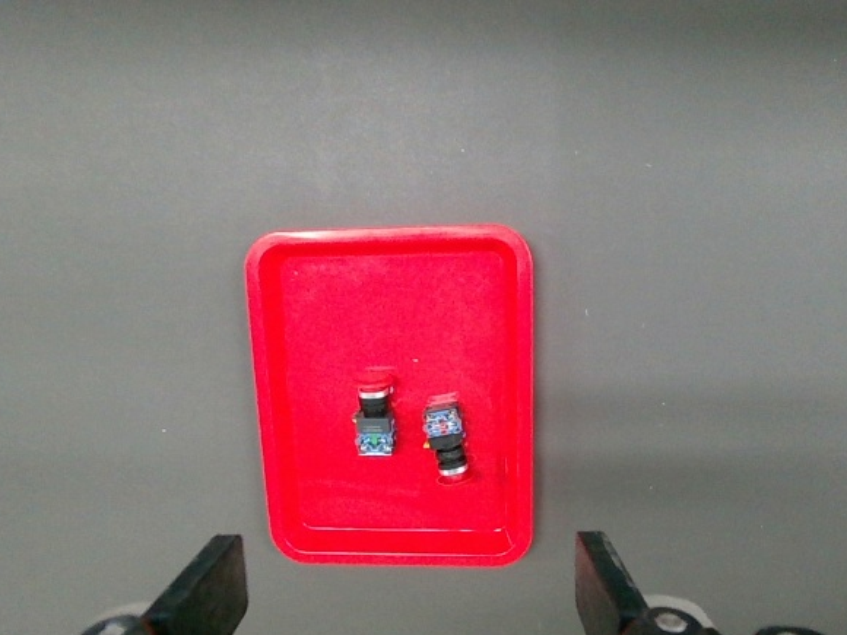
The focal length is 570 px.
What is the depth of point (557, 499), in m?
0.575
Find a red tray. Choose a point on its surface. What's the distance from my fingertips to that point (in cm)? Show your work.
Where the fingertips would meet: at (412, 570), depth ≈ 16.4 cm
Red tray: at (430, 302), depth ≈ 54.7 cm
Ahead = object depth − fingertip depth = 54.7 − 16.4 = 38.3 cm
Right of the fingertips ≈ -0.7 cm
Down from the fingertips ≈ -11.4 cm
Total distance = √(ahead² + right² + down²) = √(38.3² + (-0.7)² + (-11.4)²) = 40.0 cm
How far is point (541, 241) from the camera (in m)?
0.529
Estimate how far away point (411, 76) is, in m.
0.510
